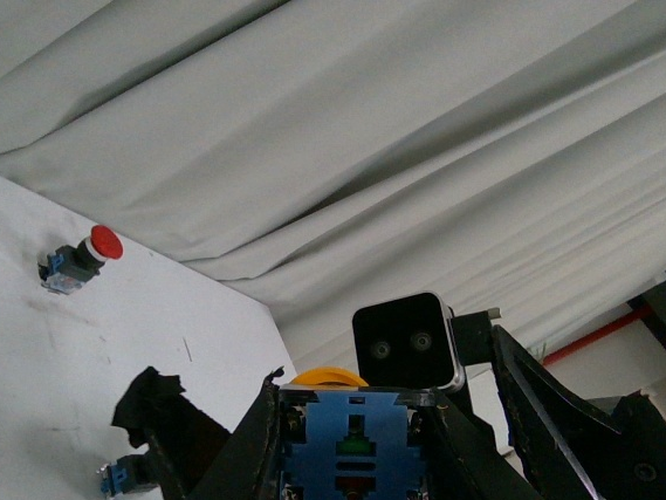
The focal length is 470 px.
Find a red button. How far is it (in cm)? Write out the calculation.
Pixel: (107, 242)
Opposite edges: (93, 229), (121, 257)
Apparent size = sqrt((121 - 93)^2 + (257 - 229)^2) = 40 px
Physical size: about 3.7 cm
Depth = focal length * physical size / apparent size = 470 * 3.7 / 40 = 43.5 cm
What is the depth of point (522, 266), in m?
1.08
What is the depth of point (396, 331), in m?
0.20
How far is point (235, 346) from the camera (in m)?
0.77
